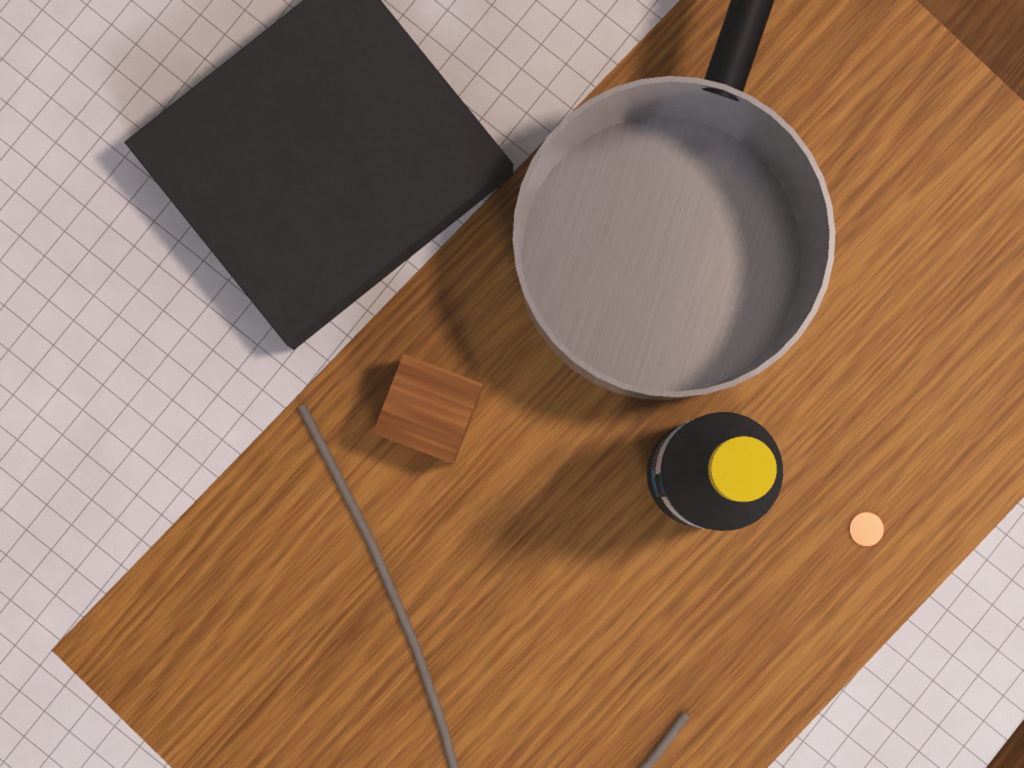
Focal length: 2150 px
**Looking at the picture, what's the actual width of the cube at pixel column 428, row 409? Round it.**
~5 centimeters

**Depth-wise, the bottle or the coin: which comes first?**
the bottle

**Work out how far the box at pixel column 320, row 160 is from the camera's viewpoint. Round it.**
~119 centimeters

